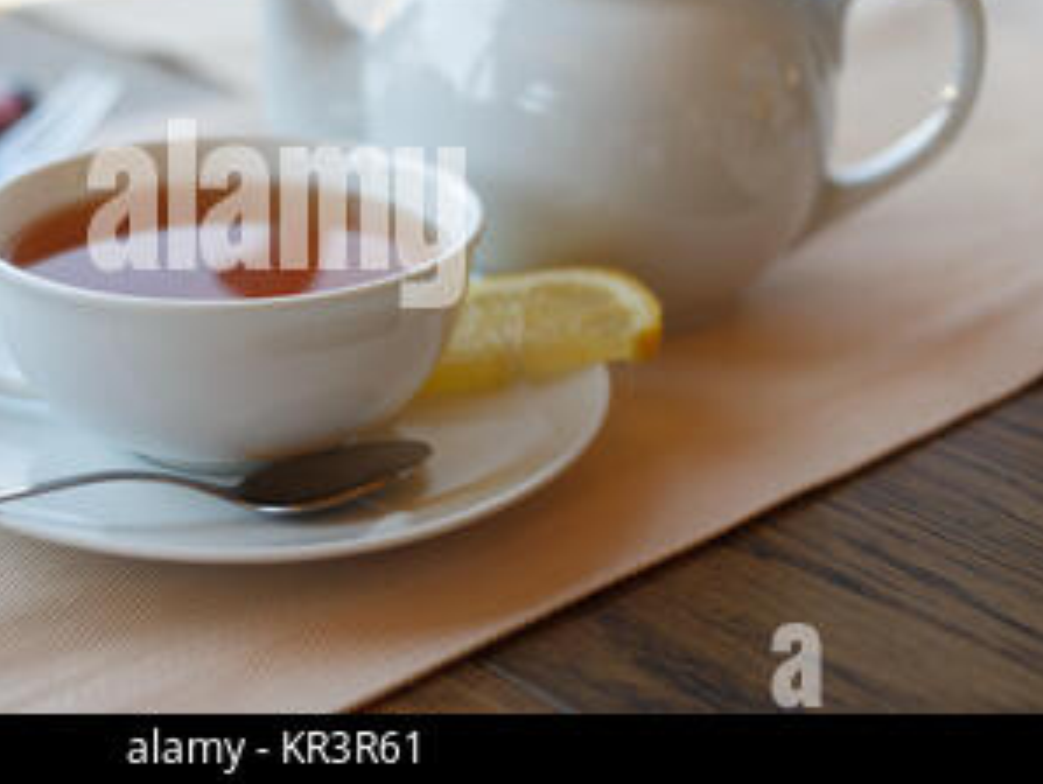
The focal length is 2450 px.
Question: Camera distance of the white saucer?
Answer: 19.8 inches

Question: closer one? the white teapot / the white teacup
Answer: The white teacup

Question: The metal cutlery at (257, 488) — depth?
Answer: 19.9 inches

